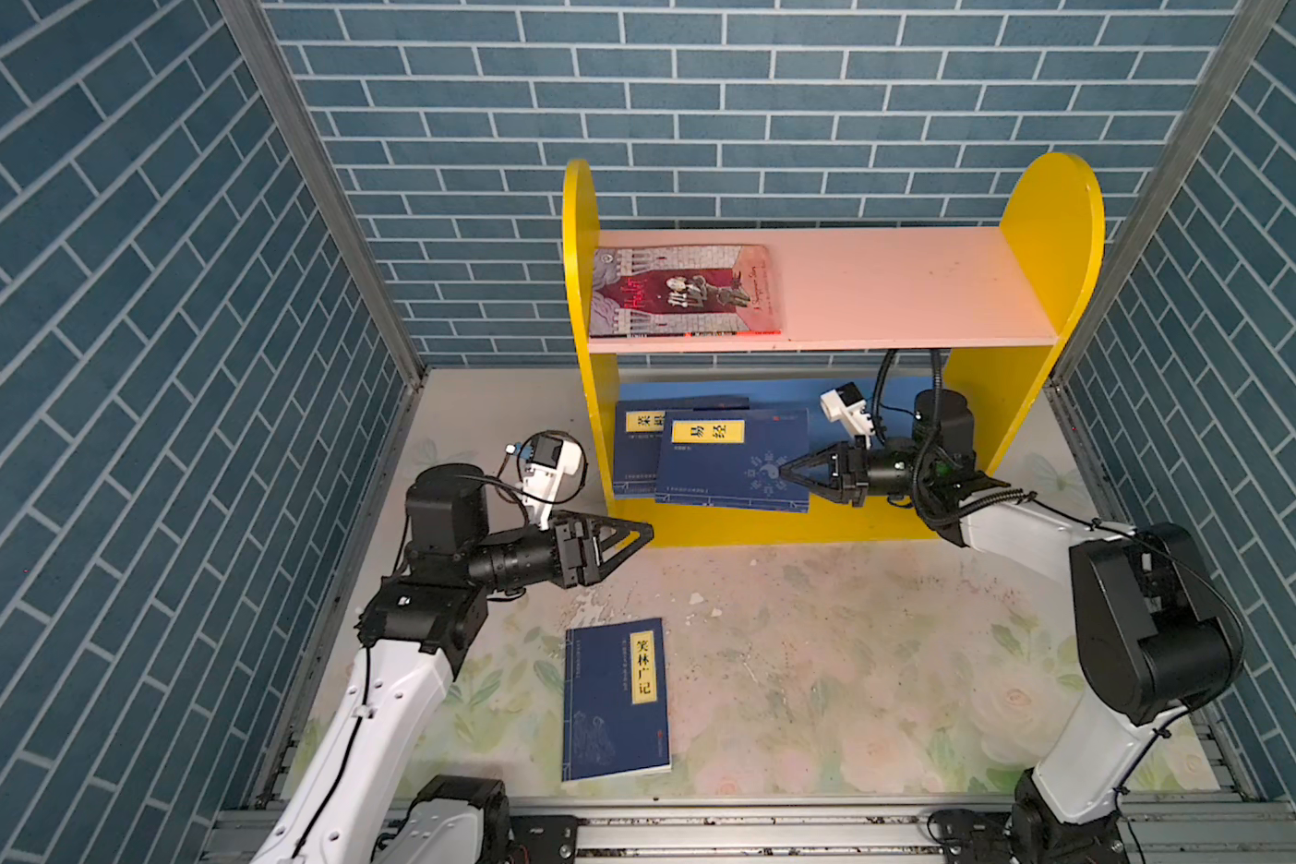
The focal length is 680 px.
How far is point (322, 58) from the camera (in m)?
0.878
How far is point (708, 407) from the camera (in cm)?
94.4
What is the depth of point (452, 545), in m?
0.575
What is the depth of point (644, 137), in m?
0.951
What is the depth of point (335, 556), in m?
1.042
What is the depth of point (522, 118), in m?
0.935
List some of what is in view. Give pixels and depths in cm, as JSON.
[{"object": "Hamlet picture book", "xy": [659, 291], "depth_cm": 73.8}]
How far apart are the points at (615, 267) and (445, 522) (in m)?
0.340
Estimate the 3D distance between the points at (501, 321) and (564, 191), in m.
0.603
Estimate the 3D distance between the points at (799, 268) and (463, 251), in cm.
60.1
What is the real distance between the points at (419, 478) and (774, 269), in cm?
43.8
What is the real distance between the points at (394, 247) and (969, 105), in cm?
88.9
